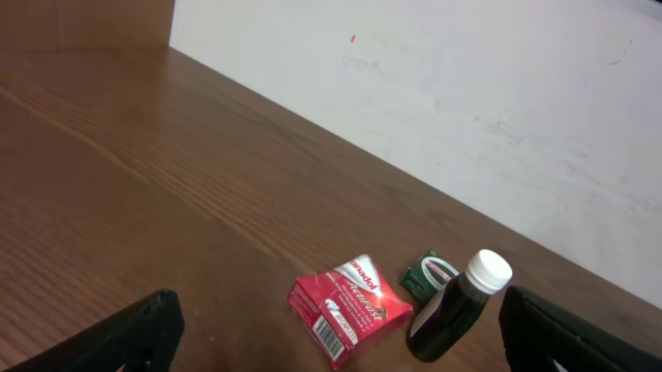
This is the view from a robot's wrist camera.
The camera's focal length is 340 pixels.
Your fingertips get to the bottle located at [454, 314] if you move the hand 0.10 m right, 0.14 m down and 0.13 m forward.
Projected onto the approach axis, the distance from the fingertips to the red box located at [352, 304] comes to 0.13 m.
Only counting the approach direction, the green packet located at [429, 273] is forward of the fingertip plane by 0.21 m.
The horizontal offset in the image from the tool tip to the green packet located at [429, 273] is 0.10 m right.
